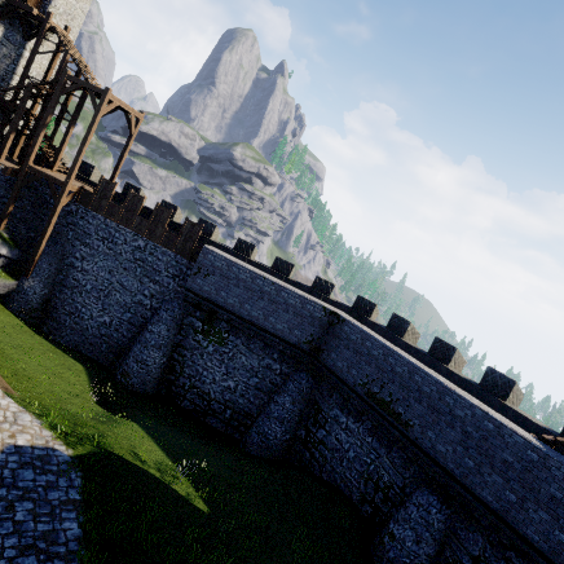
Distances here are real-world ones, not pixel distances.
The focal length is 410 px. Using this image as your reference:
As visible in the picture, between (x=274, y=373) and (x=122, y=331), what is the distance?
30.8ft

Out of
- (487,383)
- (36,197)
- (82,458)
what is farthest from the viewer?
(36,197)

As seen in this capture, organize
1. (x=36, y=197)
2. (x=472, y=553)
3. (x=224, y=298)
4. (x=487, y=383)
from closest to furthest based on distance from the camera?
(x=472, y=553)
(x=487, y=383)
(x=224, y=298)
(x=36, y=197)

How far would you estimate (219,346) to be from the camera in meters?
23.6

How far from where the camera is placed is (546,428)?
17.3 m

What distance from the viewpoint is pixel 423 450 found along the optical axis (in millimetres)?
16560

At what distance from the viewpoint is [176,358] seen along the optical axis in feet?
79.1

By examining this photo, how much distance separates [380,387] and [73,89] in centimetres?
2325

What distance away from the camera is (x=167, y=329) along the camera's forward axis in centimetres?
2333

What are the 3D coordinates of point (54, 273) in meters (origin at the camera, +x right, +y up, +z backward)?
(-13.79, 0.58, -24.82)

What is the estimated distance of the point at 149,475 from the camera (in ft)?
47.4

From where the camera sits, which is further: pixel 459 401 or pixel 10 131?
pixel 10 131

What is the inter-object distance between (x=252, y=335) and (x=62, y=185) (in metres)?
14.0

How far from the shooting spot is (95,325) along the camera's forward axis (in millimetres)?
24832

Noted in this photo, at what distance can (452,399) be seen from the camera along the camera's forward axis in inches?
639

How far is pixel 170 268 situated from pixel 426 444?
15704 millimetres

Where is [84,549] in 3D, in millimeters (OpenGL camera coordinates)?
(-4923, -6593, -10757)

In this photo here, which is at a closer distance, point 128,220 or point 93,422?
point 93,422

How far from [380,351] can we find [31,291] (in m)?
20.0

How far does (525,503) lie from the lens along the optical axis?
13709 millimetres

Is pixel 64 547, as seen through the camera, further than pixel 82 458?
No

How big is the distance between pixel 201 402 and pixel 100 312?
318 inches

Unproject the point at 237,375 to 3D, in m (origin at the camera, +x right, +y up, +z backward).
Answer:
(-2.52, -5.14, -23.52)
